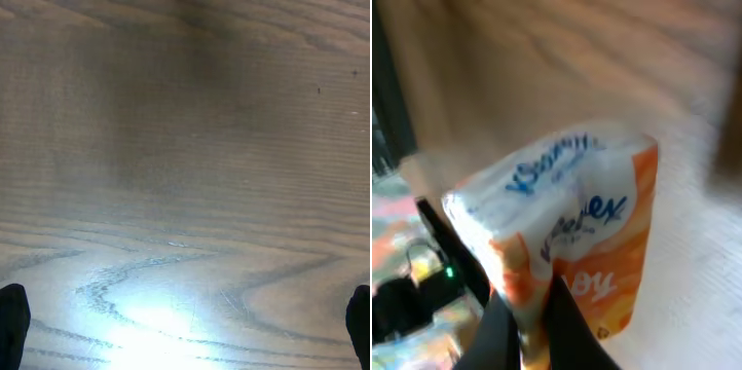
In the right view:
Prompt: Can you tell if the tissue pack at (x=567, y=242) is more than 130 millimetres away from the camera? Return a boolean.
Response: false

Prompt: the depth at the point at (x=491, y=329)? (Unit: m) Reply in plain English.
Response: The estimated depth of the point at (x=491, y=329) from the camera is 0.063 metres.

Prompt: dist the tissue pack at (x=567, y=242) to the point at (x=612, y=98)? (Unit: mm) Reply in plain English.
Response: The real-world distance between the tissue pack at (x=567, y=242) and the point at (x=612, y=98) is approximately 87 millimetres.

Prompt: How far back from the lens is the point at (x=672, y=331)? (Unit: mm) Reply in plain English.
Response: The depth of the point at (x=672, y=331) is 189 millimetres.

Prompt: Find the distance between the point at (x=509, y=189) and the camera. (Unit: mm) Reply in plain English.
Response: From the lens, the point at (x=509, y=189) is about 79 millimetres away.

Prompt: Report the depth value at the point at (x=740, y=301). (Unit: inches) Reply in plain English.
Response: The distance from the camera to the point at (x=740, y=301) is 5.7 inches.

